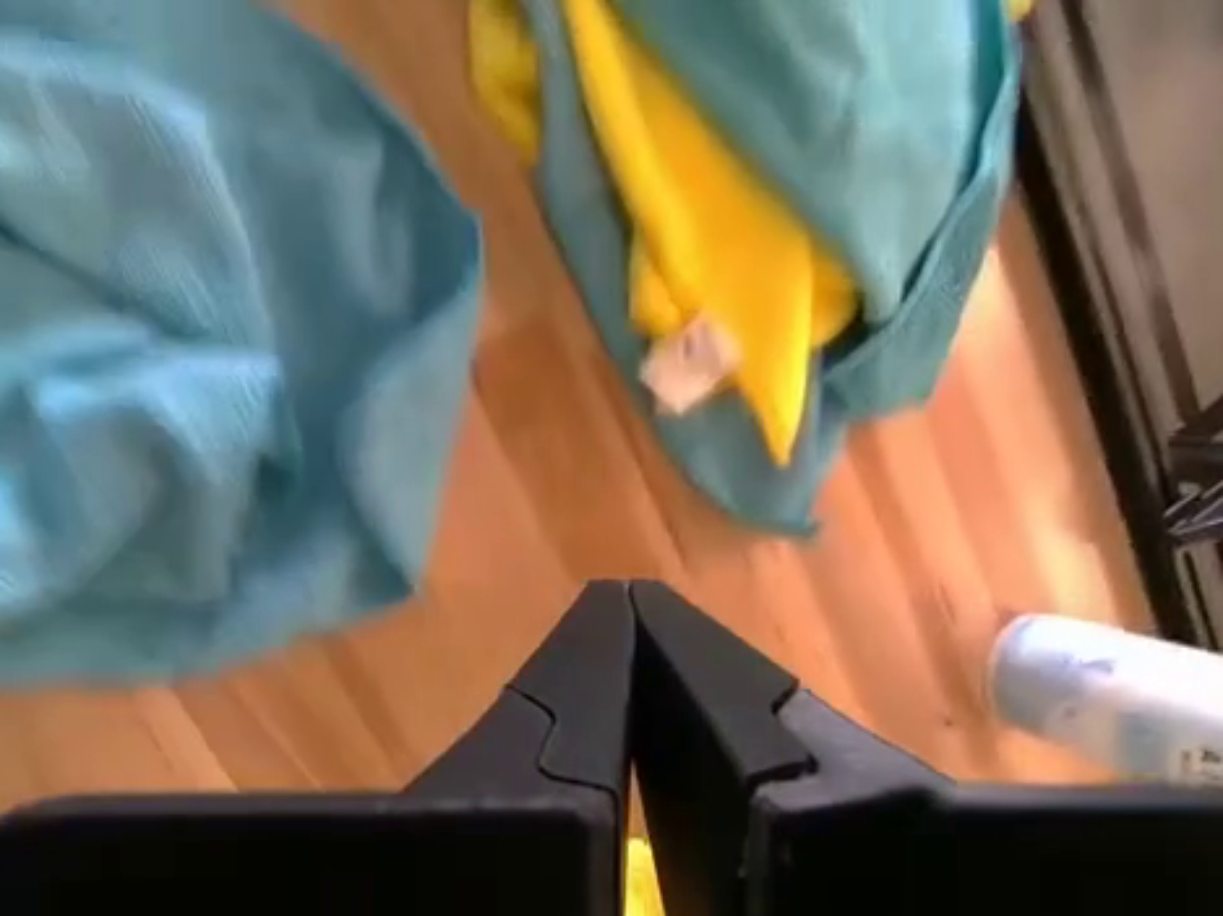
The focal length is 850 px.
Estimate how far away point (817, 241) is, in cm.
28.8
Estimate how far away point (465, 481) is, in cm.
29.5
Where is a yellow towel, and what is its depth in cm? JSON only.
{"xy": [728, 262], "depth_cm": 28.7}
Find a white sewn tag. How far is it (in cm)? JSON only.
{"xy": [687, 366], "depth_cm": 28.7}
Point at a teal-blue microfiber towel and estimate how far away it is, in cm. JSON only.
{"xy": [97, 244], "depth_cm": 23.0}
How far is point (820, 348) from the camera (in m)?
0.319
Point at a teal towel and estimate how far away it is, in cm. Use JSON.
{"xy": [856, 92], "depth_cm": 27.2}
